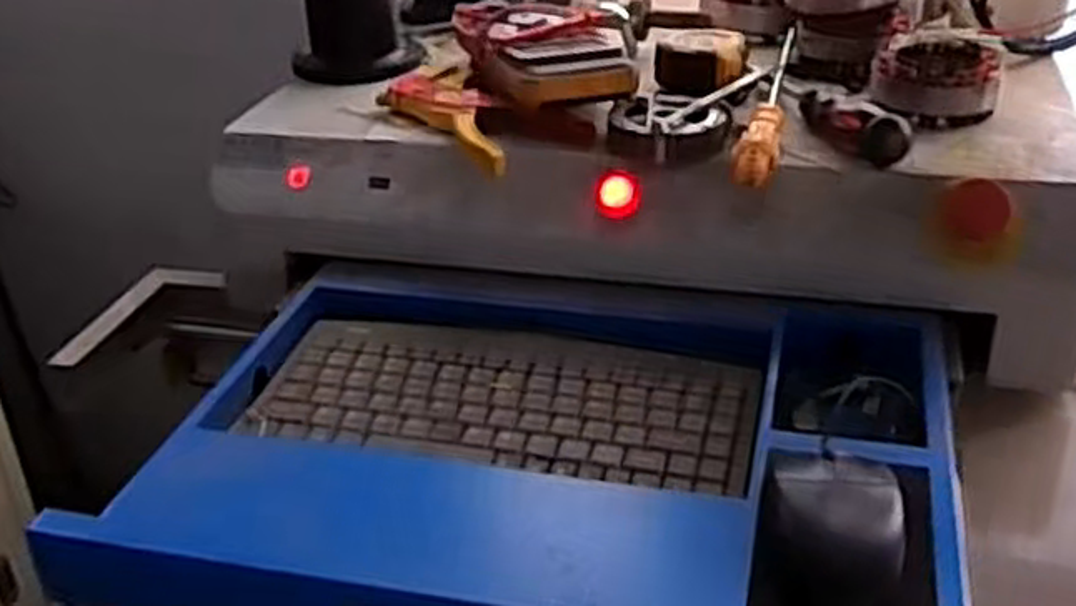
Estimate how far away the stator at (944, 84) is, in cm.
80.6
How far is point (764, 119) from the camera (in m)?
0.80
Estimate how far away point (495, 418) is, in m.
0.68
